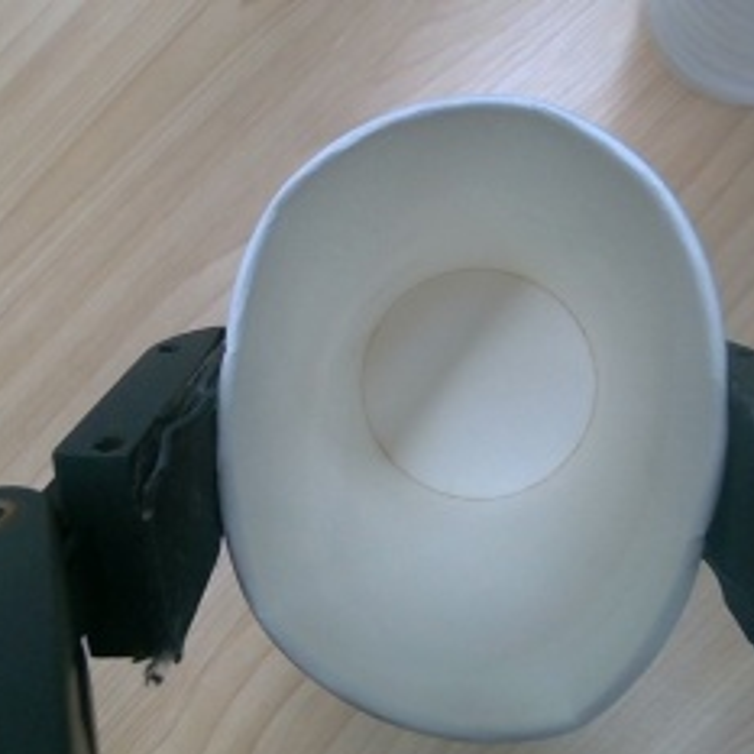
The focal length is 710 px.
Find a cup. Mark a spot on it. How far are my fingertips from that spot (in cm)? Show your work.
Where the fingertips would meet: at (467, 401), depth ≈ 11.2 cm
Cup: at (470, 470), depth ≈ 15.2 cm
Ahead = object depth - fingertip depth = 15.2 - 11.2 = 4.0 cm
Right of the fingertips ≈ 0.4 cm
Down from the fingertips ≈ 1.6 cm
Total distance = sqrt(ahead^2 + right^2 + down^2) = sqrt(4.0^2 + 0.4^2 + 1.6^2) = 4.3 cm
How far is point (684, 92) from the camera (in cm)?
23.2
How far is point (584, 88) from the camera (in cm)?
23.4
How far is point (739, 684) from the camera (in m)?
0.213
